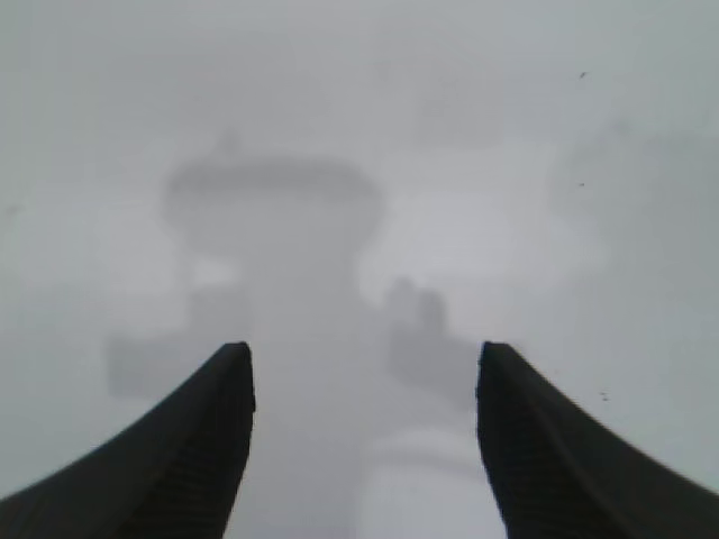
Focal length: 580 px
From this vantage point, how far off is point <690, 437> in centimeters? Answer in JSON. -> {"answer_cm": 22.1}
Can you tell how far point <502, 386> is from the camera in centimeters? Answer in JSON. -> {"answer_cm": 10.5}
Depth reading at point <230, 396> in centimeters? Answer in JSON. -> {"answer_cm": 10.4}
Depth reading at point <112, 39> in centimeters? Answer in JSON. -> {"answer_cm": 22.0}
